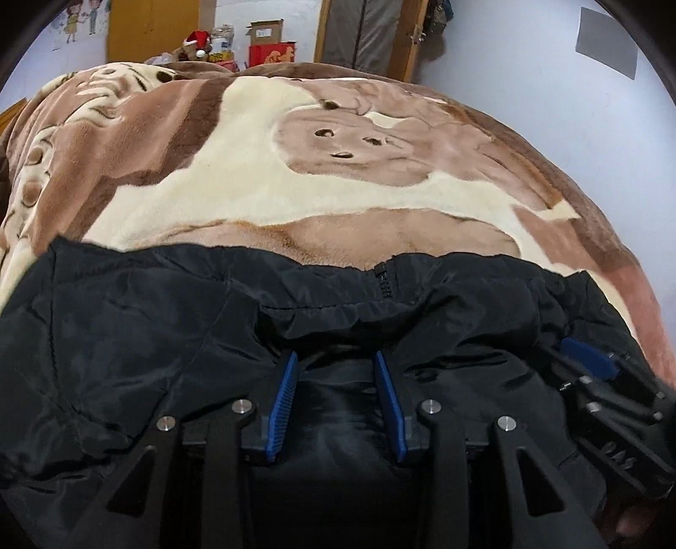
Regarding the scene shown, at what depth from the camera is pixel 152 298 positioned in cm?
13.3

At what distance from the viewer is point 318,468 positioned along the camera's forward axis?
9.0cm

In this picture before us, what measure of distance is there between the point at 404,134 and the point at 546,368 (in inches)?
17.46

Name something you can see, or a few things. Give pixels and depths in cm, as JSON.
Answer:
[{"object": "black quilted jacket", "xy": [169, 338], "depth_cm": 12.4}]

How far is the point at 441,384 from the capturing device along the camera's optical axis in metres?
0.12

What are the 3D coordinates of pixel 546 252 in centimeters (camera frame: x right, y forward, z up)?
(27.1, 24.7, 4.9)

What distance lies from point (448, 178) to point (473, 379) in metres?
0.29

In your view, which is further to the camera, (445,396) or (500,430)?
(445,396)

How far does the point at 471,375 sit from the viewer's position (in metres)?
0.12

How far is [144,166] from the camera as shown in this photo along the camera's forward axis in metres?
0.26

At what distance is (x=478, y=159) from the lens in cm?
39.6

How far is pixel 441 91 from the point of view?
155.6cm

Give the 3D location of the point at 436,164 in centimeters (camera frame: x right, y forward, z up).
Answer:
(15.2, 33.5, 18.8)

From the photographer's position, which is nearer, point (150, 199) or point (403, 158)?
point (150, 199)

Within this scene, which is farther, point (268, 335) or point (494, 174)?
point (494, 174)

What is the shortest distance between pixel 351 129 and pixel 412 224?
0.26 meters

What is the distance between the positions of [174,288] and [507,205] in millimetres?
396

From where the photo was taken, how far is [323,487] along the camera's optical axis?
0.08 m
